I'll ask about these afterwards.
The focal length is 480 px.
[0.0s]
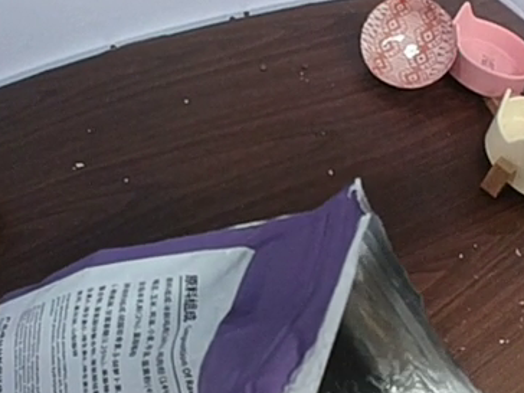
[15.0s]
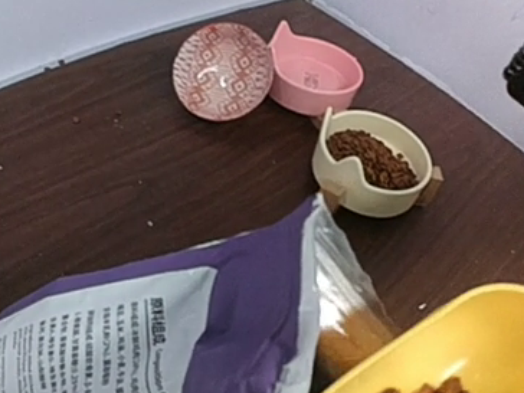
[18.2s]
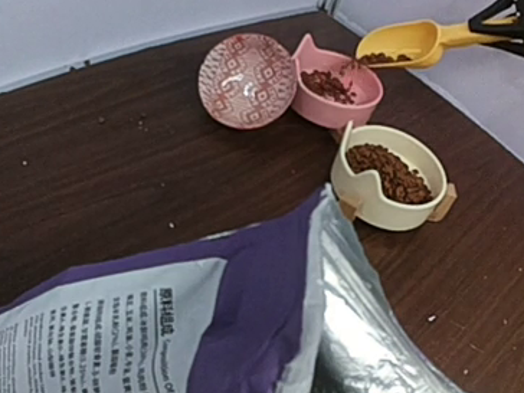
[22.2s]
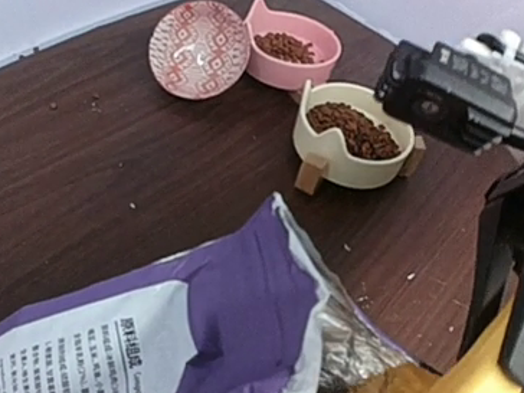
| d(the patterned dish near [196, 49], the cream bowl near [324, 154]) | 213 millimeters |
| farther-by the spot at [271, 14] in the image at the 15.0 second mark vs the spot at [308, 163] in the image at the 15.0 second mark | 235 millimeters |
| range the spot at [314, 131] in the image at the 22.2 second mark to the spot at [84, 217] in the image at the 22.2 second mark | 235 millimeters |
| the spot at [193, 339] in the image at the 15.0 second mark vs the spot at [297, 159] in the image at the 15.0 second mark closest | The spot at [193, 339] in the image at the 15.0 second mark |
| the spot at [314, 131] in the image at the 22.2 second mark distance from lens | 473 millimeters |
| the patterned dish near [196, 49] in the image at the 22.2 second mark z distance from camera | 556 millimeters |
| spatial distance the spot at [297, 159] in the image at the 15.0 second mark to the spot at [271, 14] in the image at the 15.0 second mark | 357 millimeters |
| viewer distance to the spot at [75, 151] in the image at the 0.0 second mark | 475 millimeters |
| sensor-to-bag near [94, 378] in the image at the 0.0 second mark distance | 144 millimeters |
